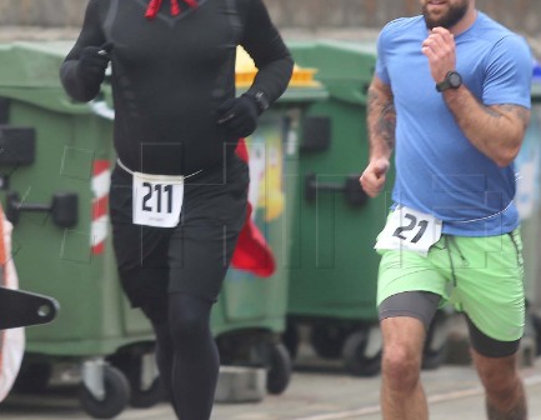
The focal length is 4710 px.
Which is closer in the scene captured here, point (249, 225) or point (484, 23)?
point (484, 23)

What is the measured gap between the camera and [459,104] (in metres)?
13.1

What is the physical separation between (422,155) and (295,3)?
15938 mm

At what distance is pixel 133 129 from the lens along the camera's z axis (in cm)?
1500

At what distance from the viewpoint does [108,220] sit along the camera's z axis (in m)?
21.3

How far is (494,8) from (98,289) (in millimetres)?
11760

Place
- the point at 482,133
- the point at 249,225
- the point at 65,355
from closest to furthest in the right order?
the point at 482,133 → the point at 249,225 → the point at 65,355

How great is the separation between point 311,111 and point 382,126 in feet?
36.3

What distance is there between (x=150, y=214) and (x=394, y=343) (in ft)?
6.53

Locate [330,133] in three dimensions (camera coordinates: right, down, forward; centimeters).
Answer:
(32, -41, 2504)

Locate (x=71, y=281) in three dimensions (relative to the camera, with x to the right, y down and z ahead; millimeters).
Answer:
(-887, 321, 21054)

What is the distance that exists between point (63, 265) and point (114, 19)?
613 cm

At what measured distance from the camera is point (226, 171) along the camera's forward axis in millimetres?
15101

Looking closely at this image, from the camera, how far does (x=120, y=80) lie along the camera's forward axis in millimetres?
15081

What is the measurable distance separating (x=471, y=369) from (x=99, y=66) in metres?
11.2

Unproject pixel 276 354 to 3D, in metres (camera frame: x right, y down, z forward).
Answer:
(0.03, 0.71, 23.36)

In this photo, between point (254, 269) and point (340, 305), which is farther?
point (340, 305)

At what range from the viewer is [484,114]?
13.1m

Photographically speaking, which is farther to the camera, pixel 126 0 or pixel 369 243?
pixel 369 243

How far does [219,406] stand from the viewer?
22.0m

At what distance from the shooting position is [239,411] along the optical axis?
21.7m

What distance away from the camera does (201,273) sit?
48.6 ft

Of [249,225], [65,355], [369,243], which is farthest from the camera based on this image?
[369,243]
